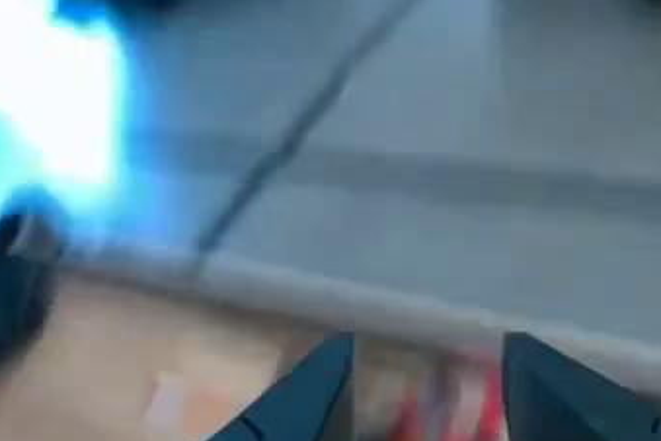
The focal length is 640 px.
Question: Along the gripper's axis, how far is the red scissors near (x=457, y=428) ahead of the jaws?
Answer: Close to 0.254 metres.

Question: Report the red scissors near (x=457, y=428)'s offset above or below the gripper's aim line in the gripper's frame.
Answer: Shift 0.201 metres down.

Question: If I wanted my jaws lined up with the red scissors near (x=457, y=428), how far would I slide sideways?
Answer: 0.037 metres to the right or so.

